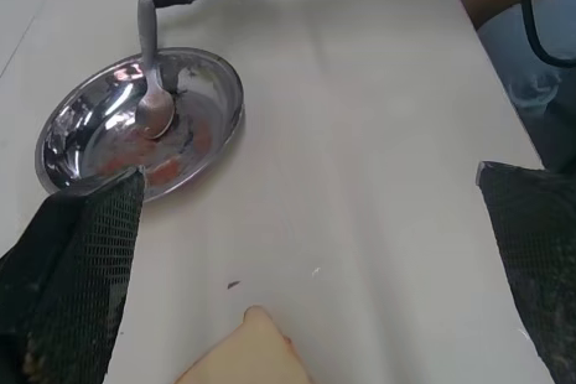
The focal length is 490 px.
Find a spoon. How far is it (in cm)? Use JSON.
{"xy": [155, 108], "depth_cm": 33.1}
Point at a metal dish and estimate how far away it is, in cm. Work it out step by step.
Pixel: (89, 136)
Edges: (39, 179), (239, 79)
Size in the image = √((239 − 39)² + (179 − 79)²) = 224 px
Real size ≈ 13.5 cm
Depth = focal length × real size / size in the image = 490 × 13.5 / 224 = 29.5 cm
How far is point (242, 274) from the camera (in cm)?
24.4
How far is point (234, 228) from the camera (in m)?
0.263
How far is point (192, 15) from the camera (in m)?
0.412
